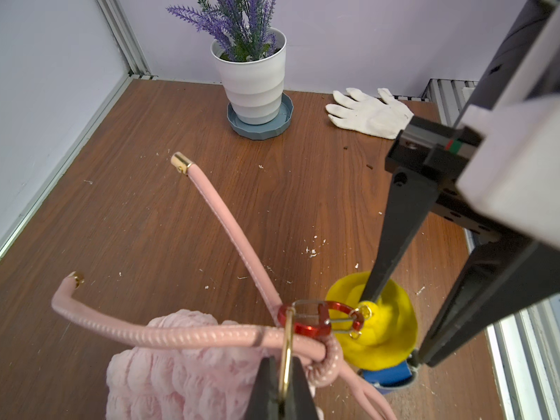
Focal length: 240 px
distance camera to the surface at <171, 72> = 625 mm
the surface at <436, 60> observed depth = 494 mm
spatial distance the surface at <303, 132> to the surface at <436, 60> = 316 mm
